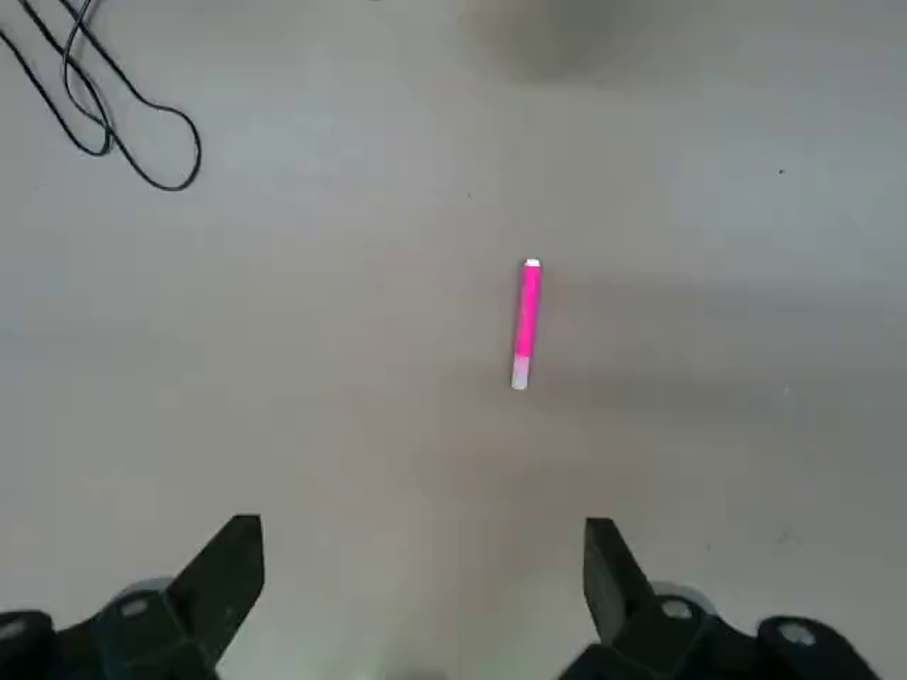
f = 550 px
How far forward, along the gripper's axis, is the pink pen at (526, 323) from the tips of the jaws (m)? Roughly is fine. 0.40 metres
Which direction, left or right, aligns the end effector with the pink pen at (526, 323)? Right
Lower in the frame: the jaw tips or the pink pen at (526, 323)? The jaw tips
